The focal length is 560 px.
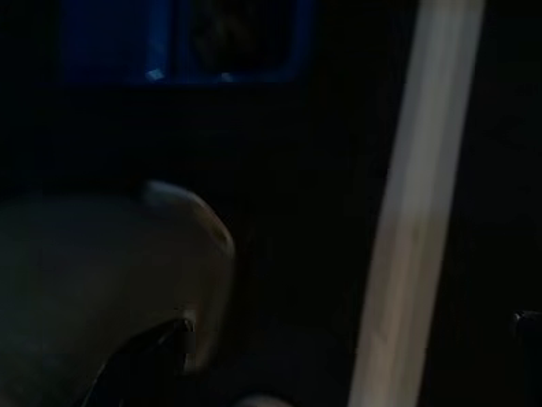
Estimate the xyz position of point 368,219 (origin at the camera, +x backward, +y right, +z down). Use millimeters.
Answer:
(-568, 101, 17)

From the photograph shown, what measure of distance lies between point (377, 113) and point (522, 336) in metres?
0.489

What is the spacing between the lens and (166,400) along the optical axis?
0.317 ft

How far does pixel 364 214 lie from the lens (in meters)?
0.568

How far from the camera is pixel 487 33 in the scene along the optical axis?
1.863 ft

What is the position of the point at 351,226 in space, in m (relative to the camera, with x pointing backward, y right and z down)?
(-0.569, 0.083, 0.025)

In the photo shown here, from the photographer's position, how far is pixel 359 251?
1.870 ft

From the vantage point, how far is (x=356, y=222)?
1.865ft

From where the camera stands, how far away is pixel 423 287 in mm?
570

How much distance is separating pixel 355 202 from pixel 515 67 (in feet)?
0.720

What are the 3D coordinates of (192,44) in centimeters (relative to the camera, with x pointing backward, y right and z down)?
(-53.7, -7.4, -15.0)

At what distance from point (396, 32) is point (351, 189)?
167mm

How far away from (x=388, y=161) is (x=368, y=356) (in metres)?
0.208

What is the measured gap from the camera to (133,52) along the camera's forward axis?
558 mm

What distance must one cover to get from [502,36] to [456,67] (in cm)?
6.0

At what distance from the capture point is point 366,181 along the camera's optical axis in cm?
56.8

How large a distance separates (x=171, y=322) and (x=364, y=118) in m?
0.489

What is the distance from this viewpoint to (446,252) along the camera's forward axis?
22.36 inches
